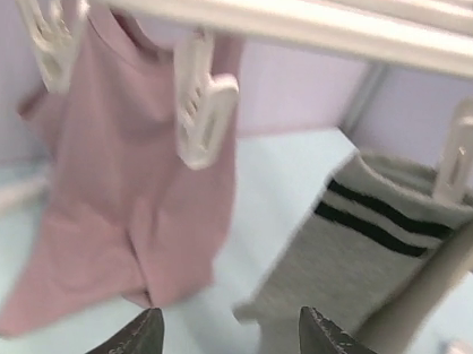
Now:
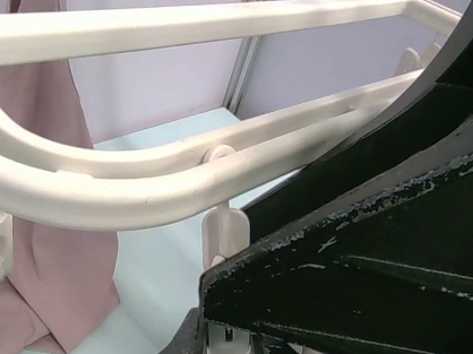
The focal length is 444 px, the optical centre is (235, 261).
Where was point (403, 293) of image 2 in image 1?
moved
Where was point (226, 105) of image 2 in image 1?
[341, 127]
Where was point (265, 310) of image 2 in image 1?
moved
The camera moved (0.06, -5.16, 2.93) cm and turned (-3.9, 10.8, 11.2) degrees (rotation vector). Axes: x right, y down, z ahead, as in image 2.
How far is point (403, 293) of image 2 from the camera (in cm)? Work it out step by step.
Same point in image 1: it moved, so can't triangulate
Depth ≈ 10.1 cm
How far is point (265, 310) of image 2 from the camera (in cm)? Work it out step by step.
Same point in image 1: it moved, so can't triangulate
Depth ≈ 11.4 cm
